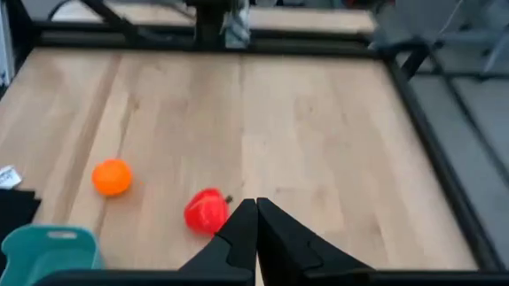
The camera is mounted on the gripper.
tool-frame move to the tupperware located at x=43, y=252 = Left by 23.1 cm / down by 16.7 cm / forward by 18.5 cm
gap fingertips the orange ball located at x=112, y=177 = 31.6 cm
